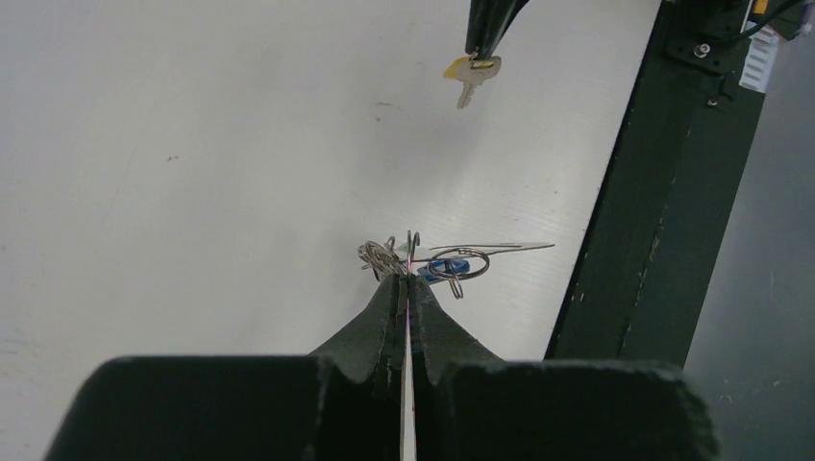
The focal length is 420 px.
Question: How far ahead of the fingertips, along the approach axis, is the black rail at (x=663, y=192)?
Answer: 8.7 inches

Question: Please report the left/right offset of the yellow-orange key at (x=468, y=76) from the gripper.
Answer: Right 1.3 inches

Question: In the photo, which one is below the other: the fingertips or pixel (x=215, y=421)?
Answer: Pixel (x=215, y=421)

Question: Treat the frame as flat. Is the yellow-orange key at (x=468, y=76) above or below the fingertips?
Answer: Above

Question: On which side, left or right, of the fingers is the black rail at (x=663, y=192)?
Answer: Right

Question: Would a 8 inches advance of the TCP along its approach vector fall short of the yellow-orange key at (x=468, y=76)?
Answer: Nope

